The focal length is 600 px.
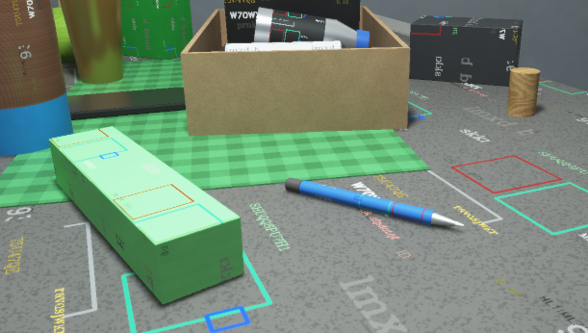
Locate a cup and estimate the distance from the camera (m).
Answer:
[94,31], 0.711 m

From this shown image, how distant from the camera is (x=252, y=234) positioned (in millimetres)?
372

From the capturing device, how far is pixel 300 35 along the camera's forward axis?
0.61 meters

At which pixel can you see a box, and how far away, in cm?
(465, 49), 68.9 cm

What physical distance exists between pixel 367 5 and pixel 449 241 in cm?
260.2

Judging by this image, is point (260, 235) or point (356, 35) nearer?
point (260, 235)

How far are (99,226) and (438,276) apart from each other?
0.21 metres

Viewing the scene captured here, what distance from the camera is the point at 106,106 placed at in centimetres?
61.5

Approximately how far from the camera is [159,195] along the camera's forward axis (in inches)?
13.45

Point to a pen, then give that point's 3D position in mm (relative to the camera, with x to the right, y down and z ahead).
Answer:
(369, 203), at (49, 24, 391)

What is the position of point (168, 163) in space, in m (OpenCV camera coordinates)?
(-0.100, -0.003, 0.486)

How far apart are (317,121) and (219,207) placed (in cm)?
23.6

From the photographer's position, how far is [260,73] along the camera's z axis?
0.53 meters

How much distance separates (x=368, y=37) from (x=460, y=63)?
5.52 inches

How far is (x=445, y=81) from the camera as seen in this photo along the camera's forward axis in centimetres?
71.2

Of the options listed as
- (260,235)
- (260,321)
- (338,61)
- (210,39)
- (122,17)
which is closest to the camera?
(260,321)

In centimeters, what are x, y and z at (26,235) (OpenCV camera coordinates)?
(-16.5, 4.2, 38.2)

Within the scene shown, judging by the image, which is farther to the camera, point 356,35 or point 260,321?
point 356,35

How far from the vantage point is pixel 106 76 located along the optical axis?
738 mm

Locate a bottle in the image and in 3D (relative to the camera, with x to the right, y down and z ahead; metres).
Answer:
(305, 29), at (0.012, -0.141, 0.612)

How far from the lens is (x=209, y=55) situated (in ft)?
1.71
